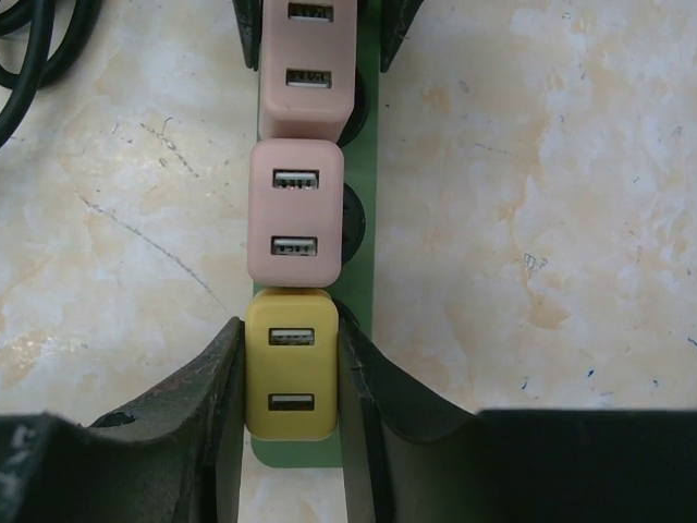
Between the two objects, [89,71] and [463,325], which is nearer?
[89,71]

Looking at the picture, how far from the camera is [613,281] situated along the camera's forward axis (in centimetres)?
23.6

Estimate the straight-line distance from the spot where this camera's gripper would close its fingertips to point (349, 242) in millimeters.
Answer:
41

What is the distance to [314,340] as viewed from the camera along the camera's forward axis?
5.01 inches

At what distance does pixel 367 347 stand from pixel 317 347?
0.056ft

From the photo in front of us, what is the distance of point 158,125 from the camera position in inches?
7.62

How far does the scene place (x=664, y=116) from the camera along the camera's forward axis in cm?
23.6

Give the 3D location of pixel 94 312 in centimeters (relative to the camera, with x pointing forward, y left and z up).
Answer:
(19.3, 10.9, -2.2)

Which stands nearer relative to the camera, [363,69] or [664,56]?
[363,69]

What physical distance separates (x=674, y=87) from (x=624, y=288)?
98mm

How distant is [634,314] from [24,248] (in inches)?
11.08

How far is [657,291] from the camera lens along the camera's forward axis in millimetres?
241

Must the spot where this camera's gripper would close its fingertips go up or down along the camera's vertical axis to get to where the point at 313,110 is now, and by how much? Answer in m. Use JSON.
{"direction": "up", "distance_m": 0.062}

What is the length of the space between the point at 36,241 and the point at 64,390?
2.56 inches

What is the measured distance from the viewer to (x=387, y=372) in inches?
3.91

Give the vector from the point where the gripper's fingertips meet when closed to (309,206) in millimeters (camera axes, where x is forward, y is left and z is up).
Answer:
(-24, -6, 36)

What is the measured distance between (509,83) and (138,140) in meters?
0.167

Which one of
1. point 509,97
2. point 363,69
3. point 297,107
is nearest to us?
point 297,107

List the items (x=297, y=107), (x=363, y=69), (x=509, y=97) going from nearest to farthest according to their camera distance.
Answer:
(x=297, y=107), (x=363, y=69), (x=509, y=97)

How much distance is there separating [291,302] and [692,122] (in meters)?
0.226

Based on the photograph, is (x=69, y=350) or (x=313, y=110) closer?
(x=313, y=110)

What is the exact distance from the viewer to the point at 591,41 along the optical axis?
227 millimetres

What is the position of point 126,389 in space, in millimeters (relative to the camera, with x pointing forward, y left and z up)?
(197, 97, -56)

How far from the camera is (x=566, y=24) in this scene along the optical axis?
22.4 cm

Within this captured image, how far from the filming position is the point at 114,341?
195mm

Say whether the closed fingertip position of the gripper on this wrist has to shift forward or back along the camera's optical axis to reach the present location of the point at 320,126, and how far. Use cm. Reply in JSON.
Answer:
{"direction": "back", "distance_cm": 1.9}

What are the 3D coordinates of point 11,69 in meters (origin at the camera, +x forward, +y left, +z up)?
(0.181, 0.138, 0.079)
